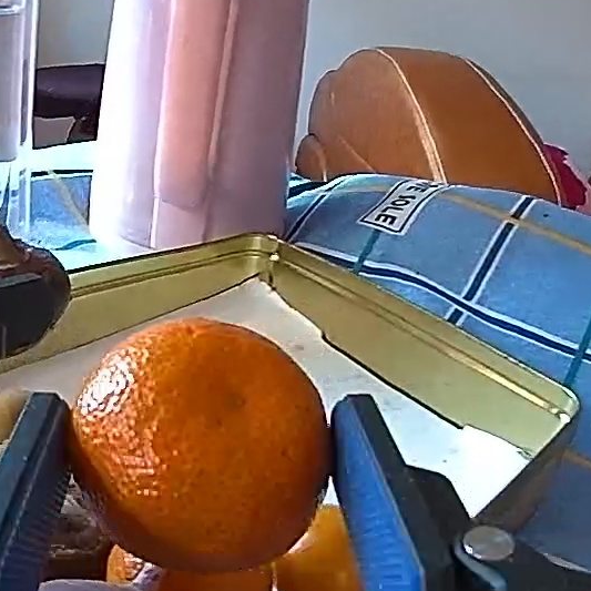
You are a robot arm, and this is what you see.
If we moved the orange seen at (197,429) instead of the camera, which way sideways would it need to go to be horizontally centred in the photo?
right
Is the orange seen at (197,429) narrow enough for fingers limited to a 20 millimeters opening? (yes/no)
no
